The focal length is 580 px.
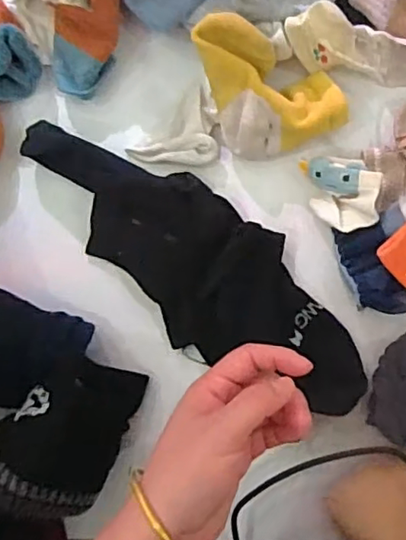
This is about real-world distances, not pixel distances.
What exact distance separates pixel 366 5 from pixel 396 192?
0.163 metres

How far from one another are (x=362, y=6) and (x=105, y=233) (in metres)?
0.292

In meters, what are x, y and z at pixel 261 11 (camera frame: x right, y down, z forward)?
(0.046, -0.205, 0.435)

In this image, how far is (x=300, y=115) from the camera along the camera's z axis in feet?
1.471

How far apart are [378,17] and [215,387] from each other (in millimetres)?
332

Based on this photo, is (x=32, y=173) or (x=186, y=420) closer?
(x=186, y=420)

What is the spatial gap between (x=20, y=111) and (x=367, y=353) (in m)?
0.363

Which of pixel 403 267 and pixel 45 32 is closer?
pixel 403 267

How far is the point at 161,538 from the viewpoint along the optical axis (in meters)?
0.318

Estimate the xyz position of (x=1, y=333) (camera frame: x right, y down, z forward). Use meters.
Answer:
(-0.149, 0.045, 0.480)

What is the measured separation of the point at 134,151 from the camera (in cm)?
51.0

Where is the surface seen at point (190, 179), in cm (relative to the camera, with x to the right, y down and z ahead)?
(-0.9, -7.8, 48.8)

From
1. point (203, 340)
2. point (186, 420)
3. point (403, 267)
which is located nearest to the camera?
point (186, 420)

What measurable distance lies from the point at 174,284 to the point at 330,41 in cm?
23.8

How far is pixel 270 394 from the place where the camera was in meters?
0.333

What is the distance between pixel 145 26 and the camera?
1.622ft

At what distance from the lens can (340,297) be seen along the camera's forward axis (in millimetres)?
489

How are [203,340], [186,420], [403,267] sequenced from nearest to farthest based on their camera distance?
[186,420]
[403,267]
[203,340]

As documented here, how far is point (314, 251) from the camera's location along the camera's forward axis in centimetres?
48.9

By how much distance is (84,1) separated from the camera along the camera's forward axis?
473 millimetres

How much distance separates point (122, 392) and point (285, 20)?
32.8 centimetres

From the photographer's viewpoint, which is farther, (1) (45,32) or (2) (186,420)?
(1) (45,32)

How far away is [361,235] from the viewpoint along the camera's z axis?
454 millimetres
